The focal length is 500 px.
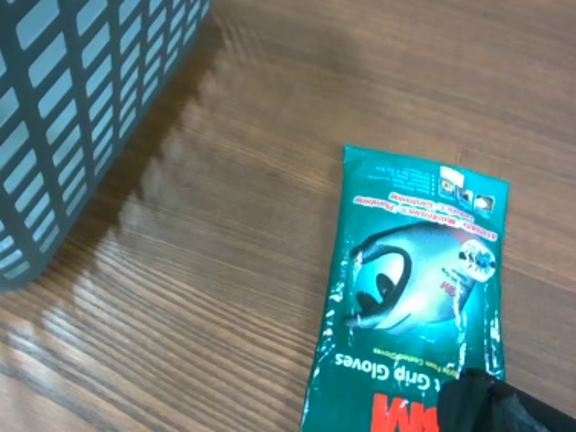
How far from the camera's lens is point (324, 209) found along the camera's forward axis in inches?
16.49

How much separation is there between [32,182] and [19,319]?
140 mm

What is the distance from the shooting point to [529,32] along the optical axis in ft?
1.857

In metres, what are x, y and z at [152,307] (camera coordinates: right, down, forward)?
(-0.100, 0.067, 0.354)

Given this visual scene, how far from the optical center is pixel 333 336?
357mm

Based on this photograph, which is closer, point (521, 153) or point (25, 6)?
point (25, 6)

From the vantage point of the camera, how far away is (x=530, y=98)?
52.2 centimetres

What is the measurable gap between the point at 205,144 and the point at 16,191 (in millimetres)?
210

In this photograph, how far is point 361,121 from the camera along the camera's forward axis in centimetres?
46.9

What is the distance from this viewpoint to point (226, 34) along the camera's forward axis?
1.607 feet

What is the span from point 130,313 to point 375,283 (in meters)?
0.181

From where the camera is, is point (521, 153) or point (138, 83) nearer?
point (138, 83)

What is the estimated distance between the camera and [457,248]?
0.401 meters

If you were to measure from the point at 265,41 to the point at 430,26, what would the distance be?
17.9cm

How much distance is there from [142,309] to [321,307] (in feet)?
0.438

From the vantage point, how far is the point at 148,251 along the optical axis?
373 millimetres

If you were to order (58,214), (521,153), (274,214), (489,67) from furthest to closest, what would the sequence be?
1. (489,67)
2. (521,153)
3. (274,214)
4. (58,214)

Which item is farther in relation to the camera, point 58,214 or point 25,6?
point 58,214

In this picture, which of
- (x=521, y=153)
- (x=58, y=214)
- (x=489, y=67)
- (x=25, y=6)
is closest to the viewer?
(x=25, y=6)

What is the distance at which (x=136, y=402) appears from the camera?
323mm

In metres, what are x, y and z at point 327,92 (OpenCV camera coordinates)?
(0.035, -0.117, 0.479)

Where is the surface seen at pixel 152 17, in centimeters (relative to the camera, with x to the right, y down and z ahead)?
(-8.5, -12.4, 30.1)

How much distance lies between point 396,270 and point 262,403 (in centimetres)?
13.9
